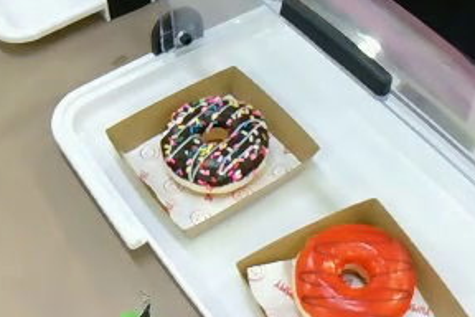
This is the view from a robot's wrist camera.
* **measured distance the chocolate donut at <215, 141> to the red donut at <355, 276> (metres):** 0.17
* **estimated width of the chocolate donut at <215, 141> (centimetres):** 9
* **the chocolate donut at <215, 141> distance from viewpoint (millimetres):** 504
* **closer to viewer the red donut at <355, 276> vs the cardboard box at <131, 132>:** red donut
